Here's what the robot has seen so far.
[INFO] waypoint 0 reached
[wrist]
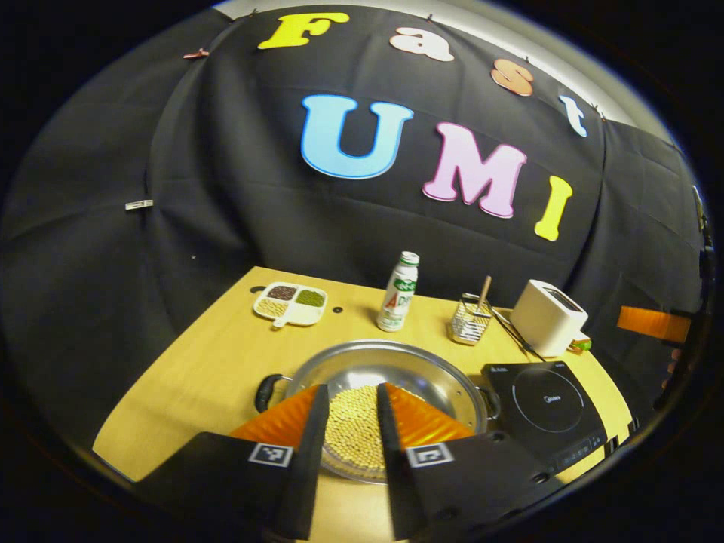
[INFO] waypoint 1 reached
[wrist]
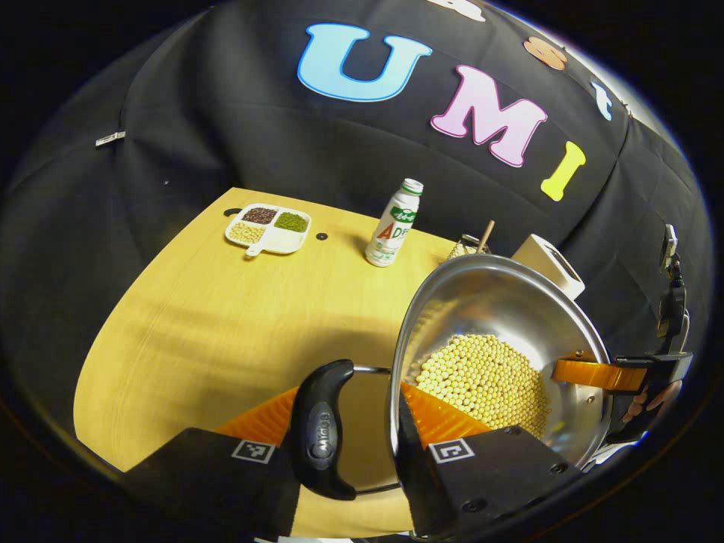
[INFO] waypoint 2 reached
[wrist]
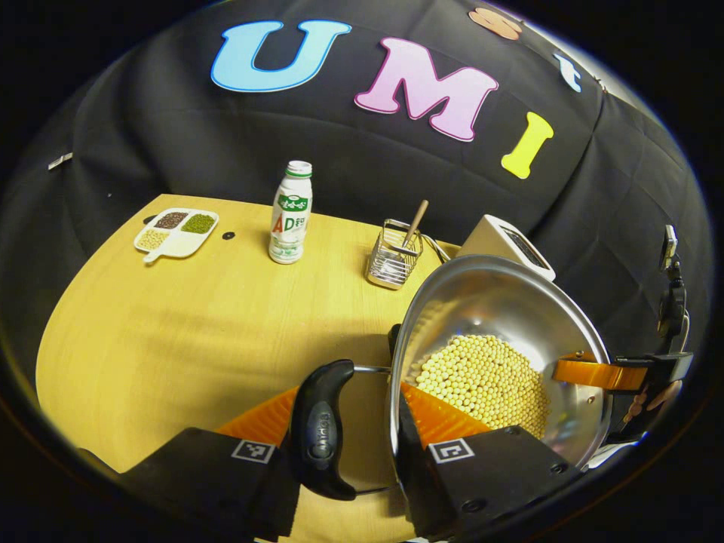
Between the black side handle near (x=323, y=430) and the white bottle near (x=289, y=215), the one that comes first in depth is the black side handle.
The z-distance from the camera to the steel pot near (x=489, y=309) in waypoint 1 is 0.23 metres.
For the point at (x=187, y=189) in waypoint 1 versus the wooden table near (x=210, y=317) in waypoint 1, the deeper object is the point at (x=187, y=189) in waypoint 1.
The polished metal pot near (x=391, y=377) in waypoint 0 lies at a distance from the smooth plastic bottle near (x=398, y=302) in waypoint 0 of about 0.19 metres.
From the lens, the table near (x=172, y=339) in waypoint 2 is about 0.24 metres away.
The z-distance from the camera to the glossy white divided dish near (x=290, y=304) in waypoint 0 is 0.54 metres.
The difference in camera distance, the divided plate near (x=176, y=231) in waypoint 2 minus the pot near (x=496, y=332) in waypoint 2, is 0.14 metres.
